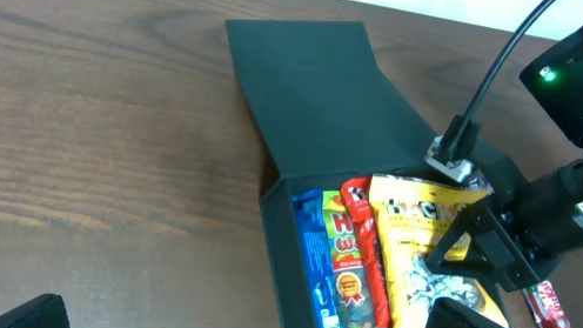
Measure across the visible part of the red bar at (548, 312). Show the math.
Physical size ~ 3.2 cm
Endpoints: (534, 319), (561, 307)
Size in pixels = sqrt((561 - 534)**2 + (319 - 307)**2) = 30 px
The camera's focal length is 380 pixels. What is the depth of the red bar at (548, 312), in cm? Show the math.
Distance from the camera = focal length * physical size / size in pixels = 380 * 3.2 / 30 = 40.5 cm
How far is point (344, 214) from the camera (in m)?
0.391
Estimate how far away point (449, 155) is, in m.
0.321
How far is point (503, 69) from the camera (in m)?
0.572
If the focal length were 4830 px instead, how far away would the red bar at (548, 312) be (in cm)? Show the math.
Distance from the camera = focal length * physical size / size in pixels = 4830 * 3.2 / 30 = 515.2 cm
